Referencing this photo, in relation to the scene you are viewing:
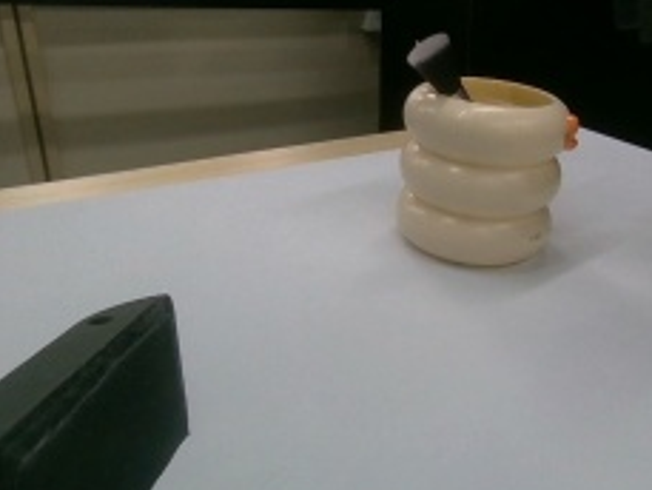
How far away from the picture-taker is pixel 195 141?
5.620 feet

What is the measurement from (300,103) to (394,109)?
13.81 inches

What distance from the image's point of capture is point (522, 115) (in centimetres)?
33.4

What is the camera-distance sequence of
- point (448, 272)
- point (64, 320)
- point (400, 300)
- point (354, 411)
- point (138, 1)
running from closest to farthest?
point (354, 411), point (64, 320), point (400, 300), point (448, 272), point (138, 1)

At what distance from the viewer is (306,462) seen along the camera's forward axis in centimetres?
23.2

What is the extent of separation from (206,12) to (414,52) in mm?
1384

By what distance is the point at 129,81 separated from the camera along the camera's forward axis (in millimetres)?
1563

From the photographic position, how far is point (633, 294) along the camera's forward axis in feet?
1.150

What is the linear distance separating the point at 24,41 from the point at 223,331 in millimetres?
1325

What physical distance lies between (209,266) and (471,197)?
156 millimetres

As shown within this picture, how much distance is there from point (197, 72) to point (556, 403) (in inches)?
60.50

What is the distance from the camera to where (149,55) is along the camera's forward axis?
157.0 cm

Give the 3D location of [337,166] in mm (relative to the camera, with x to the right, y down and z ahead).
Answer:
(12, -66, 533)

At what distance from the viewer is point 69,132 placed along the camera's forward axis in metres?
1.530

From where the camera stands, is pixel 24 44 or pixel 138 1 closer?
pixel 138 1

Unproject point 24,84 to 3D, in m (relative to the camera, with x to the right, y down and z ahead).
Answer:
(-0.633, -0.340, 1.434)

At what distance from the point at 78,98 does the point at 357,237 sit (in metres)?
1.283

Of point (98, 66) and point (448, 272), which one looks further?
point (98, 66)

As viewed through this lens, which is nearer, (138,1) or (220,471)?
(220,471)

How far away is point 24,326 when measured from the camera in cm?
31.0

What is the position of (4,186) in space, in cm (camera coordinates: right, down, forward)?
(-69.8, -12.5, 147.6)

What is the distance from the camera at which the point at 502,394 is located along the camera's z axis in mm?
267

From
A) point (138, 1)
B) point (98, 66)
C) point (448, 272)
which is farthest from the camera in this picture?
point (98, 66)
